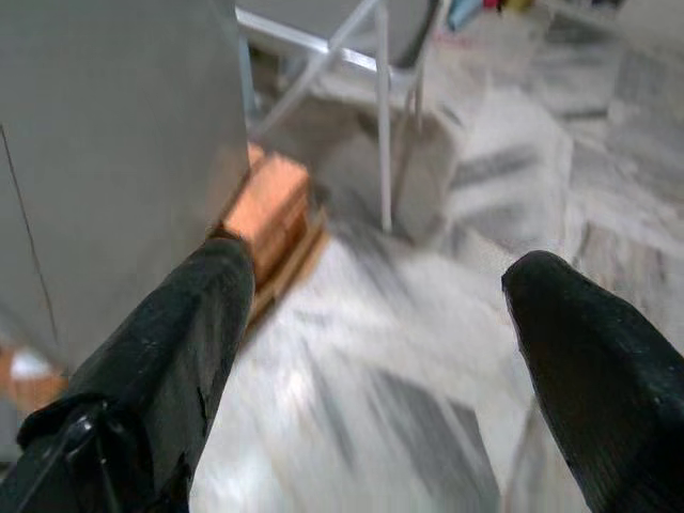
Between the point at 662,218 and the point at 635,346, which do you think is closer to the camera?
the point at 635,346

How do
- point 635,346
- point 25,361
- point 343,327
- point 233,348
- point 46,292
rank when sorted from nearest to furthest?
point 635,346 → point 233,348 → point 46,292 → point 25,361 → point 343,327

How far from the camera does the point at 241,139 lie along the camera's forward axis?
705mm

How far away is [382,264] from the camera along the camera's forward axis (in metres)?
0.95

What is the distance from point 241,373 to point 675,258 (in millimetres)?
1080

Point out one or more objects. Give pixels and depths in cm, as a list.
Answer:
- bricks (271, 203): 76.7 cm
- marble floor (428, 374): 82.9 cm
- chair legs (385, 119): 77.7 cm

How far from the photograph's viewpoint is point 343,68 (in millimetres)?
752

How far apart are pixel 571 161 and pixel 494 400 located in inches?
30.65

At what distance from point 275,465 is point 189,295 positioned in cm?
73.0

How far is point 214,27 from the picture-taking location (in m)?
0.53

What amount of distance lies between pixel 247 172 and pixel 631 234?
97.5 centimetres

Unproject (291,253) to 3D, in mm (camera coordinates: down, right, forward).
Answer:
(6, -103, 889)

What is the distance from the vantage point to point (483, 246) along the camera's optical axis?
1.02 meters

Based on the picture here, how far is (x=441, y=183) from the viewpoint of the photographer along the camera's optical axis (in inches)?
44.08

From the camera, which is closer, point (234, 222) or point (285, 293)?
point (234, 222)

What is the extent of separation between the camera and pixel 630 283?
1.01m

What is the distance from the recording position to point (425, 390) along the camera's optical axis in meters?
0.81

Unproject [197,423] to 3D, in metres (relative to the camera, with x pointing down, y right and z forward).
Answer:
(0.027, -0.023, 0.068)
